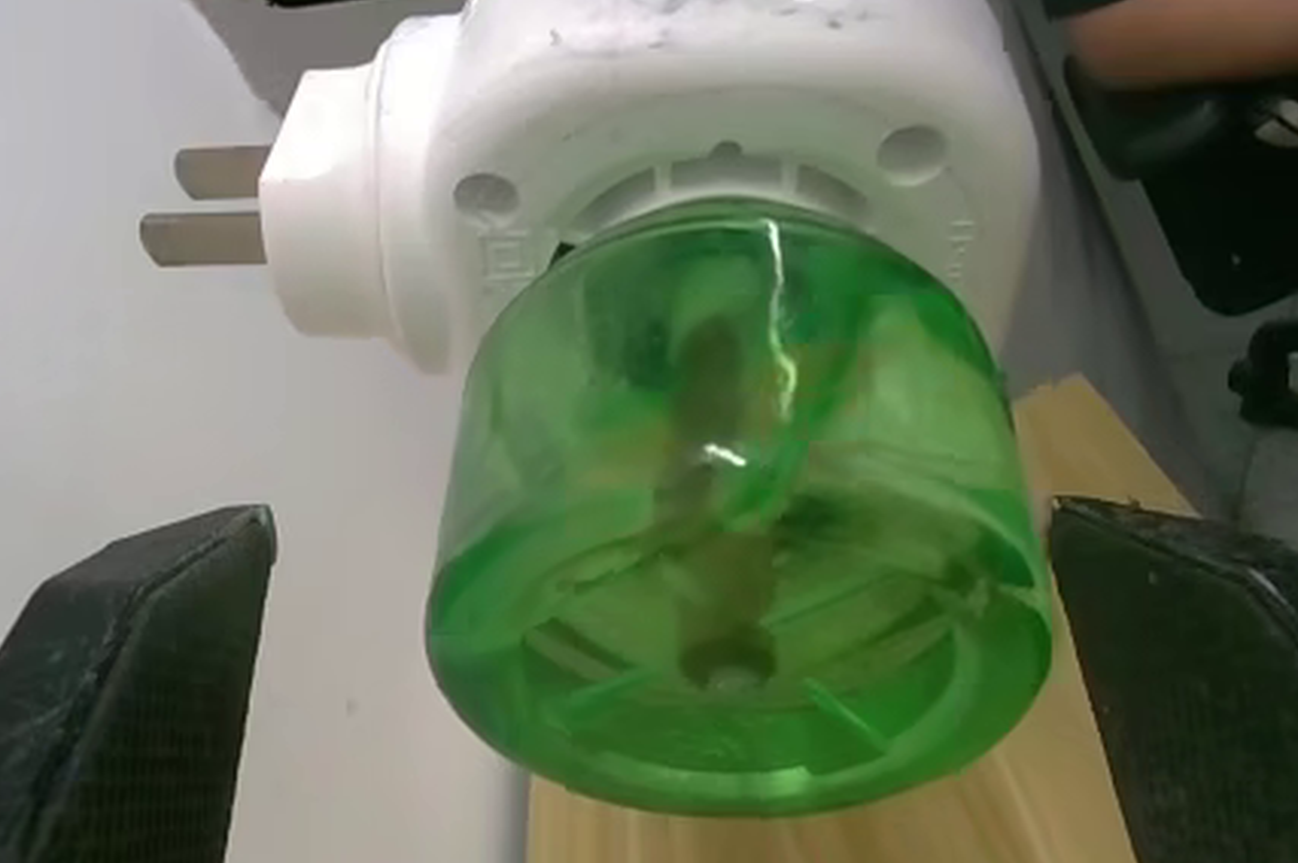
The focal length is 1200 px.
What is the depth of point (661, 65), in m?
0.094
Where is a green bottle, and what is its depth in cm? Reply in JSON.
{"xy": [737, 584], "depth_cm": 8.7}
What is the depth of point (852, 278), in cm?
9.1
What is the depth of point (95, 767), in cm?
6.6
